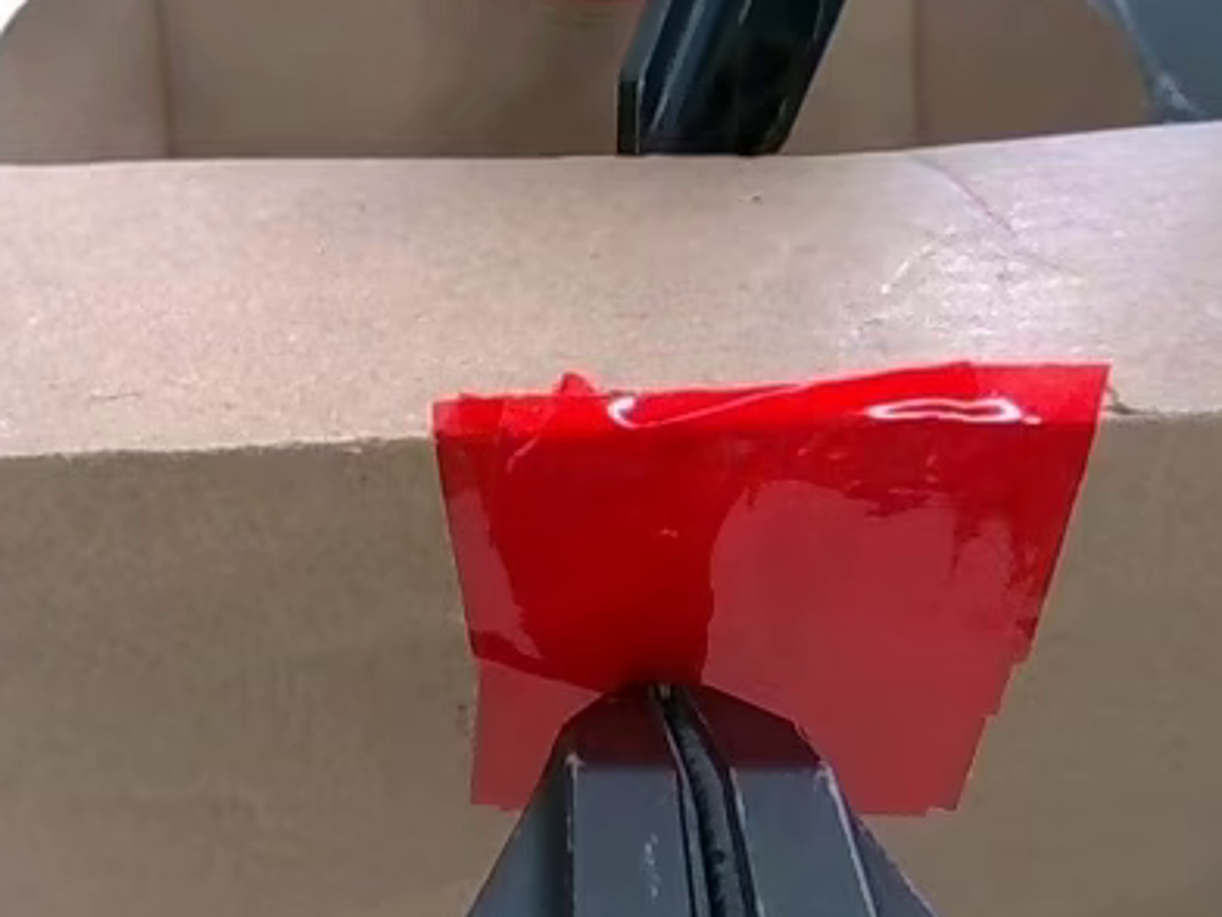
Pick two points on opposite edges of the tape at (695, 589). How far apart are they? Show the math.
Physical size ≈ 4.6 cm
Opposite edges: (462, 589), (1045, 589)
Size in pixels = 1045 - 462 = 583 px
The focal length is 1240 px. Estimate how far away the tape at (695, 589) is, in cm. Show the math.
Depth = focal length · physical size / size in pixels = 1240 · 4.6 / 583 = 9.8 cm
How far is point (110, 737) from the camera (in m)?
0.098
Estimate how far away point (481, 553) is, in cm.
9.1
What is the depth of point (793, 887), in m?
0.067
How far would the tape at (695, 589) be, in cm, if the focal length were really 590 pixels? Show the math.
Depth = focal length · physical size / size in pixels = 590 · 4.6 / 583 = 4.7 cm
